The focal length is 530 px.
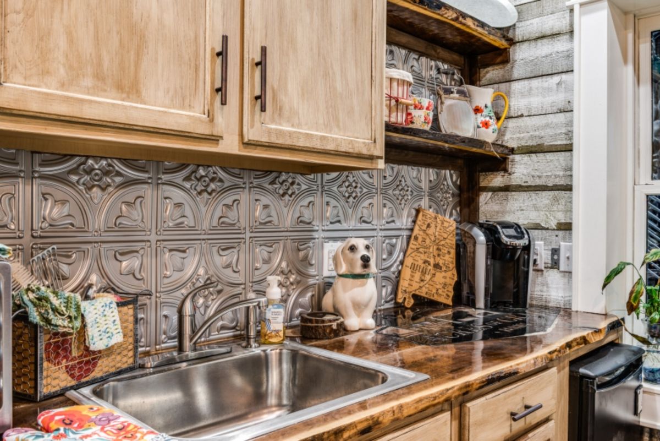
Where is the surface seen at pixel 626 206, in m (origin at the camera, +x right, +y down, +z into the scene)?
(1.26, -0.06, 2.28)

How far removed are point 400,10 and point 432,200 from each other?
0.80m

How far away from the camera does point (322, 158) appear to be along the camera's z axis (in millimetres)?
1443

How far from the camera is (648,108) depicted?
89.4 inches

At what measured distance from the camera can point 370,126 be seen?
1.54 metres

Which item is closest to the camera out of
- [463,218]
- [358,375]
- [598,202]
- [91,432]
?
[91,432]

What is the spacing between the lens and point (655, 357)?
2156mm

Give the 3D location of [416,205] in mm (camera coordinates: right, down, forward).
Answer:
(370, -63, 2281)

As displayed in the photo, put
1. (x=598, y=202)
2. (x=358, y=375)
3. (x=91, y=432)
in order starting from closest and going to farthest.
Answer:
(x=91, y=432) < (x=358, y=375) < (x=598, y=202)

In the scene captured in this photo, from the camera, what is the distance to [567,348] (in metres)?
1.62

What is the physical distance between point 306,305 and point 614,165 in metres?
1.39

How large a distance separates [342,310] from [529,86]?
1389mm

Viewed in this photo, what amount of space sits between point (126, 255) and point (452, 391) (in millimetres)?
886

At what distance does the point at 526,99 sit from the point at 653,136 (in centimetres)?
54

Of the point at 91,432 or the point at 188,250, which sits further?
the point at 188,250

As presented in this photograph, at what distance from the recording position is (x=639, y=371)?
194 centimetres

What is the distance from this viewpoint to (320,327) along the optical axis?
161 cm

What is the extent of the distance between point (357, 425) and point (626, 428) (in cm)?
136

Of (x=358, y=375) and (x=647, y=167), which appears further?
(x=647, y=167)

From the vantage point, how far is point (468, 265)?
87.9 inches

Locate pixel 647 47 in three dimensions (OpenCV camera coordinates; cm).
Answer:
(134, -73, 226)

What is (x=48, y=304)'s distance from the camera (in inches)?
41.7

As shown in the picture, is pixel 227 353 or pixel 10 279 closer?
pixel 10 279
